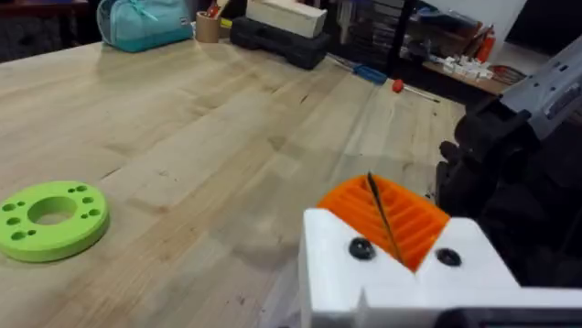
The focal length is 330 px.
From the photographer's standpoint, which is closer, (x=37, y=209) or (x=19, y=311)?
(x=19, y=311)

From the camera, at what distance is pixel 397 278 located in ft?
0.330

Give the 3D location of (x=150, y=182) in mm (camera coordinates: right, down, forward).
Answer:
(-163, 22, 385)

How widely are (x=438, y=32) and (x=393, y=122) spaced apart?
4.491ft

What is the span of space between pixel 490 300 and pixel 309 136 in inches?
19.17

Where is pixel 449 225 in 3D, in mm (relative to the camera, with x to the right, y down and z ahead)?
(61, 24, 128)

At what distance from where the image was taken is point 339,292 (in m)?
0.094

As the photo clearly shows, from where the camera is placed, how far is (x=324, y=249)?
109 millimetres

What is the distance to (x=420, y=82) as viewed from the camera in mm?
1722

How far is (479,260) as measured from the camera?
0.111m

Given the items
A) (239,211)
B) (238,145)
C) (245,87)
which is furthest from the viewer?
(245,87)

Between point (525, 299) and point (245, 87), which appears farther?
point (245, 87)

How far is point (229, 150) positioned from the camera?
473 millimetres

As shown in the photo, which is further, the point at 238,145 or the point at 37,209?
the point at 238,145

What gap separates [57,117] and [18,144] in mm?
70

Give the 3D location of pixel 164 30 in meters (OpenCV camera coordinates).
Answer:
(-0.270, -0.284, 0.712)

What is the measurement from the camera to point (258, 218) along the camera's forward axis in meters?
0.378

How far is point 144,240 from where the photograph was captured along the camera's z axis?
320 millimetres

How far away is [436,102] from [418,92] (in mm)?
59

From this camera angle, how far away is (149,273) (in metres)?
0.293

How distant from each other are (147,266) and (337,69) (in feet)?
2.404

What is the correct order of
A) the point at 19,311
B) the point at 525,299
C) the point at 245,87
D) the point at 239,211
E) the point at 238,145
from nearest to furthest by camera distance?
the point at 525,299, the point at 19,311, the point at 239,211, the point at 238,145, the point at 245,87

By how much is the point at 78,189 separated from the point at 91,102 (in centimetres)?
21.7
